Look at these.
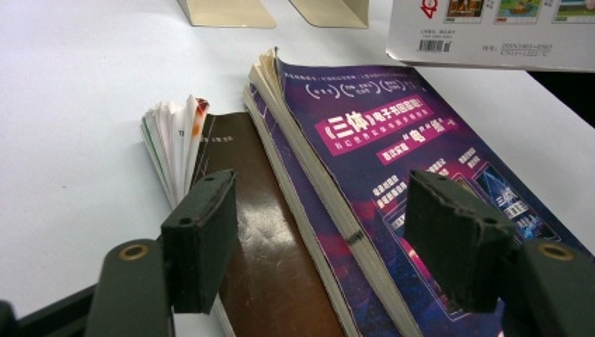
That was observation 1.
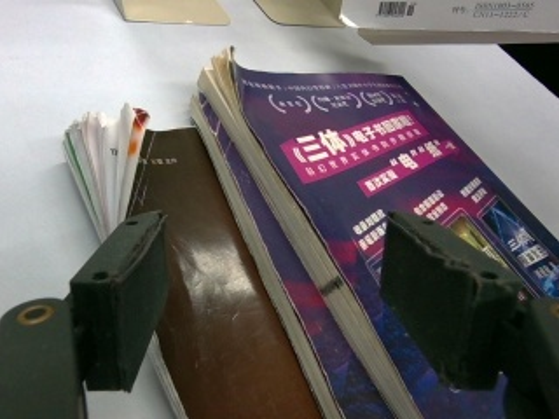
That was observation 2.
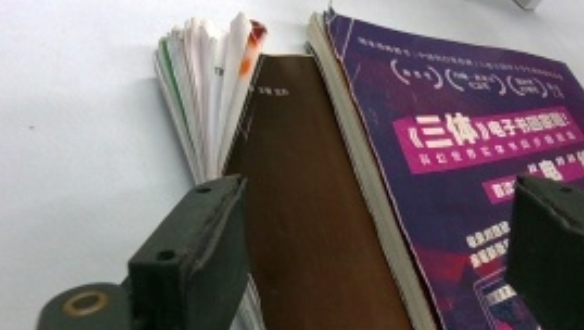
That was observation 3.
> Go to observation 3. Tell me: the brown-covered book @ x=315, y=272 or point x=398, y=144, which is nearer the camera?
The brown-covered book @ x=315, y=272
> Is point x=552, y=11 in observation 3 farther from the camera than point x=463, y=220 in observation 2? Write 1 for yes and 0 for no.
1
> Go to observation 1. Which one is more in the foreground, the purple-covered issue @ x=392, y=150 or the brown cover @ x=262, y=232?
The brown cover
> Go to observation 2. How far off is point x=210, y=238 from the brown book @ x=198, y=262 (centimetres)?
1.4cm
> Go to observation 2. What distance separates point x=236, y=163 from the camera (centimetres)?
18.1cm
